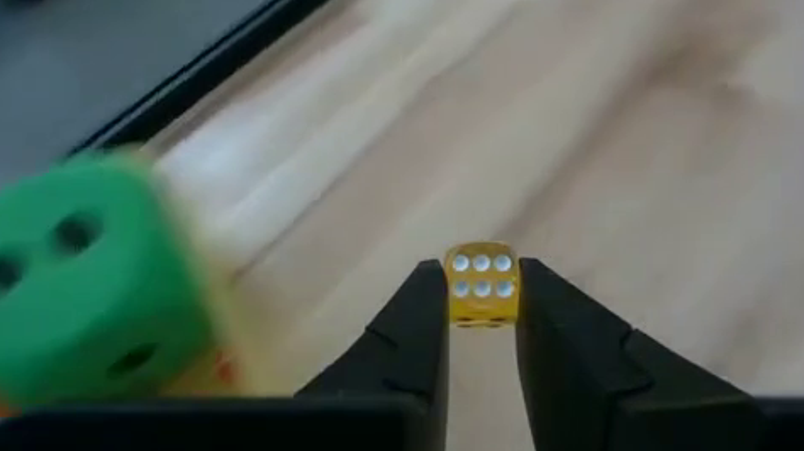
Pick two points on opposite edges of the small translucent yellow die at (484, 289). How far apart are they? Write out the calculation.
True span ≈ 1.7 cm
Edge pixels: (480, 241), (488, 326)
Span in the image = sqrt((488 - 480)^2 + (326 - 241)^2) = 85 px
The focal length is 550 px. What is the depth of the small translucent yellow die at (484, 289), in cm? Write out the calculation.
Distance = focal length * true span / span in the image = 550 * 1.7 / 85 = 11.0 cm
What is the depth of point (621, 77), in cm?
32.3
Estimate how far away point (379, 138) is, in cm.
33.0
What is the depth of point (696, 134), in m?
0.291
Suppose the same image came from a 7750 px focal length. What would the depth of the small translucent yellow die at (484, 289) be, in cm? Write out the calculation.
Distance = focal length * true span / span in the image = 7750 * 1.7 / 85 = 155.0 cm
